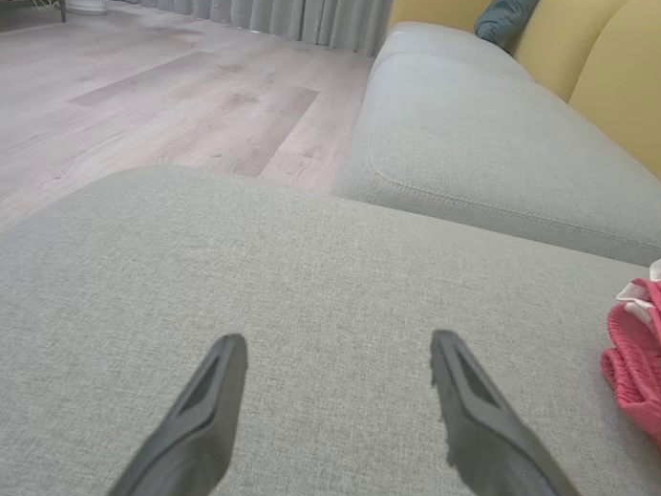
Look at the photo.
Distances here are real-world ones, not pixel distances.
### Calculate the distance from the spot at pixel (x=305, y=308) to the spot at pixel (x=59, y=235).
Approximately 7.4 in

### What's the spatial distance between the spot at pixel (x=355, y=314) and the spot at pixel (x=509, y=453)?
Approximately 8.6 in

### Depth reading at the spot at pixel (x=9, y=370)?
Approximately 8.7 in

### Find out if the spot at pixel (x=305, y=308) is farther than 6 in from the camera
Yep

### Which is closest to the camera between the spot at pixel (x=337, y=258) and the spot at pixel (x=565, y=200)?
The spot at pixel (x=337, y=258)

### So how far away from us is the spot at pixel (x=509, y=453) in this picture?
Approximately 2.7 in

